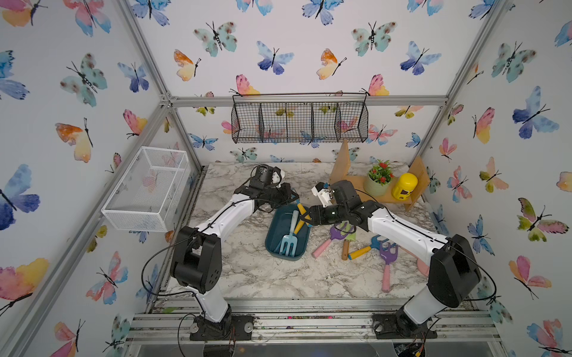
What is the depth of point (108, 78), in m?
0.69
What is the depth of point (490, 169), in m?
0.77
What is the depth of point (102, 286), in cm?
65.9
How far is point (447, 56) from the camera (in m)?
0.84
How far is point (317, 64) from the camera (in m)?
0.88
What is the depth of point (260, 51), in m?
0.83
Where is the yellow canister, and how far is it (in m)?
(407, 182), 0.921 m
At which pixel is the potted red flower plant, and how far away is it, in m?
(382, 168), 0.901 m
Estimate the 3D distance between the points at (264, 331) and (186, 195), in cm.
77.7
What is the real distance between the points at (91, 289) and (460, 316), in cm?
116.9
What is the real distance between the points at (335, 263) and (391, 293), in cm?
22.4
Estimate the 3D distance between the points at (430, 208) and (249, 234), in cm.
88.1
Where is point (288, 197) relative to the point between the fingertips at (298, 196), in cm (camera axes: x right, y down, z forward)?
-3.4, 0.1, -10.9
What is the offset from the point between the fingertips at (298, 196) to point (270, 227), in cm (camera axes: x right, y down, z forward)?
-11.1, 12.9, 4.8
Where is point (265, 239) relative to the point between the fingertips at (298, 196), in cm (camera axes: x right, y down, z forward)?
-12.7, 17.2, 1.5
